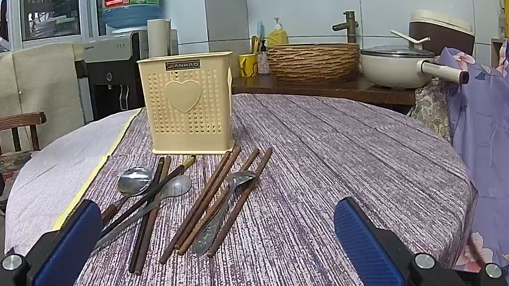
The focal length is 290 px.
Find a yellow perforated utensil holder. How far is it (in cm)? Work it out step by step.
Position in the image: (187, 89)
Endpoints: (146, 107), (230, 102)
Size in pixels = √((230 - 146)² + (107 - 102)²) = 84 px
True size ≈ 13.1 cm
Depth = focal length · true size / size in pixels = 290 · 13.1 / 84 = 45.2 cm
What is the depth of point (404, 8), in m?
1.037
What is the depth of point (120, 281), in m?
0.194
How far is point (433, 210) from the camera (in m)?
0.227
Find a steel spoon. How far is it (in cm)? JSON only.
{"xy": [180, 184], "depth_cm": 34.7}
